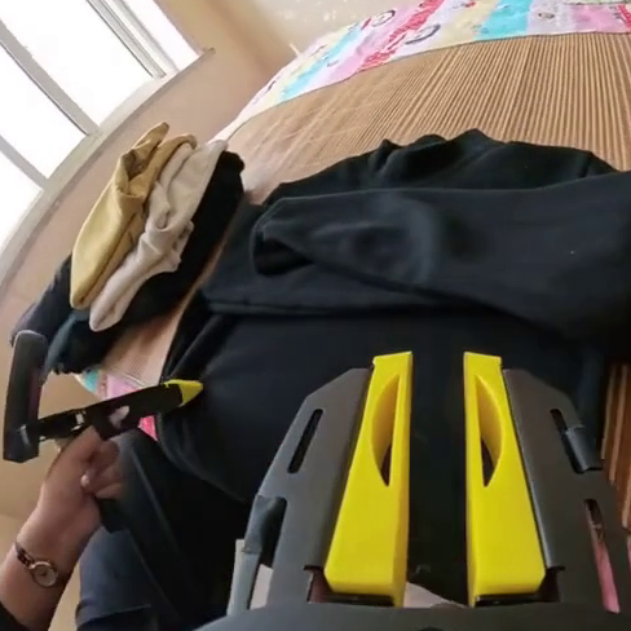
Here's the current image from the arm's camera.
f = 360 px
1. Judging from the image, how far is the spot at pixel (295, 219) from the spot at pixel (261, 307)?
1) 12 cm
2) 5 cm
1) 12 cm
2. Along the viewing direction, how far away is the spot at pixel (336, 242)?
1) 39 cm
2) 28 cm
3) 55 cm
1) 39 cm
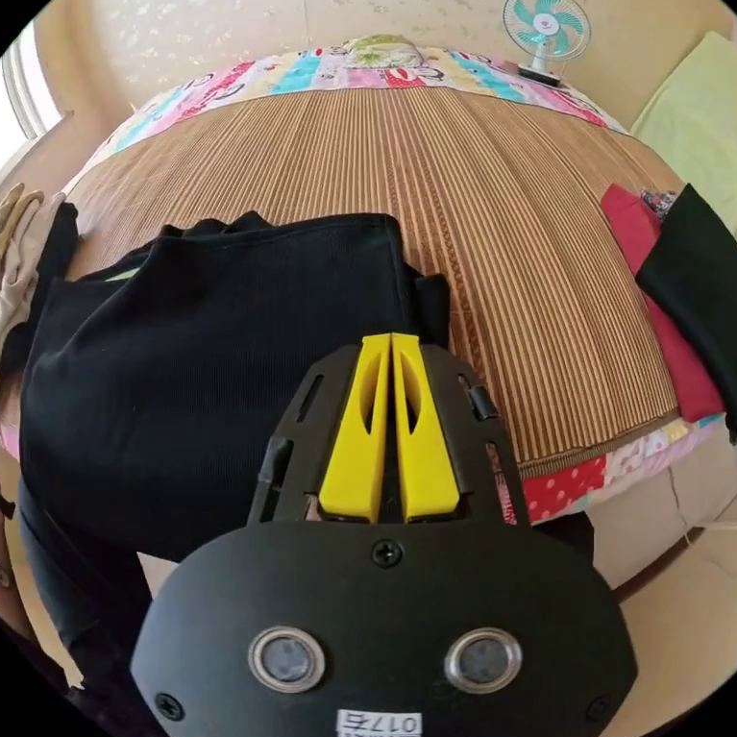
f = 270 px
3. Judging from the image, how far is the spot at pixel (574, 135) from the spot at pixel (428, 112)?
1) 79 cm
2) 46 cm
2) 46 cm
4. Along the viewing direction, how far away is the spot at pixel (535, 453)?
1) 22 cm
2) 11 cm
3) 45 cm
1) 22 cm
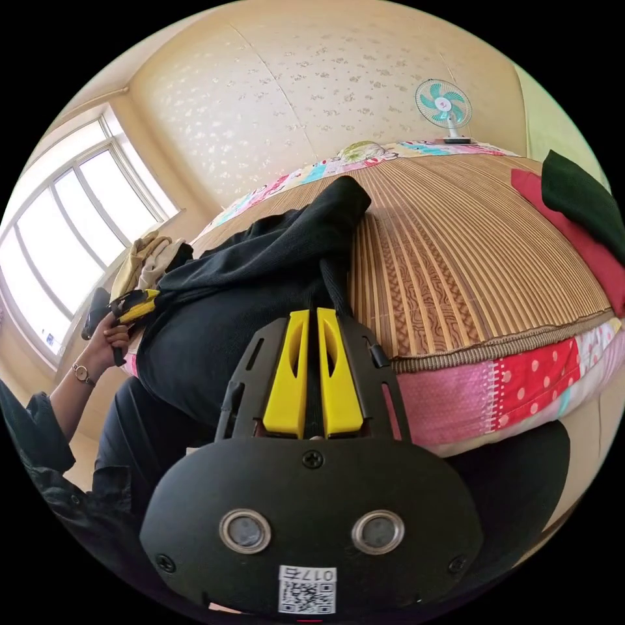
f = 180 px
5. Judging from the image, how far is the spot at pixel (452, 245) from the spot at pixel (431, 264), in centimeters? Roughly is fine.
5 cm
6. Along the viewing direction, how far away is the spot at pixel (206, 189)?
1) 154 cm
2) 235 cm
1) 154 cm
